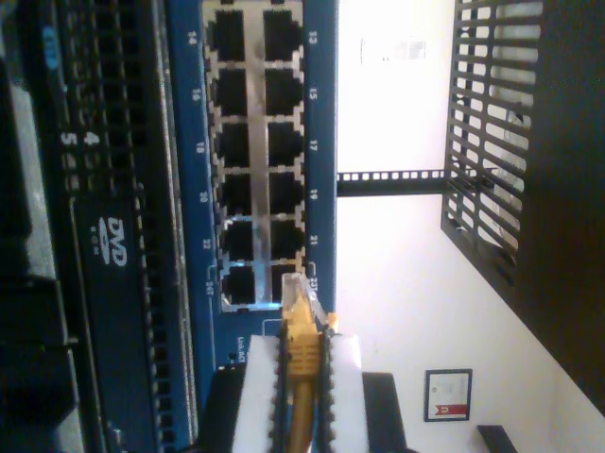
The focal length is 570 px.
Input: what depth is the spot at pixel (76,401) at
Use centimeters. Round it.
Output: 17 centimeters.
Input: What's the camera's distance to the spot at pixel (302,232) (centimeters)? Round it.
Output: 17 centimeters.
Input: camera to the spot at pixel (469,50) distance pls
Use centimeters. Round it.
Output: 52 centimeters.
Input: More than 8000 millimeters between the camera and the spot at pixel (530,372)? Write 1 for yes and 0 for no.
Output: 0
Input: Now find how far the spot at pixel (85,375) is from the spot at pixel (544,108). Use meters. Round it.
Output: 0.32 meters.
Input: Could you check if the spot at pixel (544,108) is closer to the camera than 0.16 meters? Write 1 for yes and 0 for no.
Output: 0
